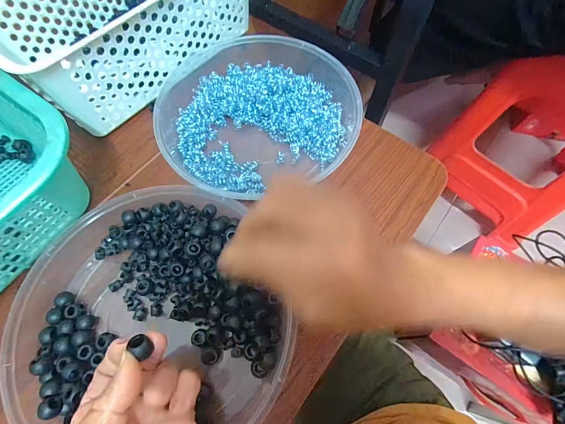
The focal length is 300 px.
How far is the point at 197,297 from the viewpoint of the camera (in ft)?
0.886

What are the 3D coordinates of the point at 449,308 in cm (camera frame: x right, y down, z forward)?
(10.5, 6.0, 18.9)

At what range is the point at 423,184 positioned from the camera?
0.338 m

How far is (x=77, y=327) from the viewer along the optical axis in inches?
10.53

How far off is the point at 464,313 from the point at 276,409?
167 millimetres

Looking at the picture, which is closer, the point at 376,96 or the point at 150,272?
the point at 150,272

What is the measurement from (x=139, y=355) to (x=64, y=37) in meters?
0.488

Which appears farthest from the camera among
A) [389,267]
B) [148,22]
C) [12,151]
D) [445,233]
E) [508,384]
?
[445,233]

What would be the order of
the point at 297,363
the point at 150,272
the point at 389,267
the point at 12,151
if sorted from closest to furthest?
the point at 389,267 → the point at 297,363 → the point at 150,272 → the point at 12,151

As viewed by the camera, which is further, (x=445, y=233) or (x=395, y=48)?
(x=445, y=233)

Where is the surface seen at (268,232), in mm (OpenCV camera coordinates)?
(-8, 11, 167)

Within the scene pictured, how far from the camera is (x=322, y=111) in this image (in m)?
0.361

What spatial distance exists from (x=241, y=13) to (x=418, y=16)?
0.240m

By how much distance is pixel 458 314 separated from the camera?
19.1cm

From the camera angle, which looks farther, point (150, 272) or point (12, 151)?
point (12, 151)

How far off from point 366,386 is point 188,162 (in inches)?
12.85

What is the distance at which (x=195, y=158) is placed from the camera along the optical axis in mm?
339

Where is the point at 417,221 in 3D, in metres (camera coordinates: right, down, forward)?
(0.145, 0.010, 0.325)

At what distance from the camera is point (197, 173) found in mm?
325

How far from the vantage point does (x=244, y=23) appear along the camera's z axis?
43.6cm

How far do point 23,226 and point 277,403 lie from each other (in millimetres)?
264

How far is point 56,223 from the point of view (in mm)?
290

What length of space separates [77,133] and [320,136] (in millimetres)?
292
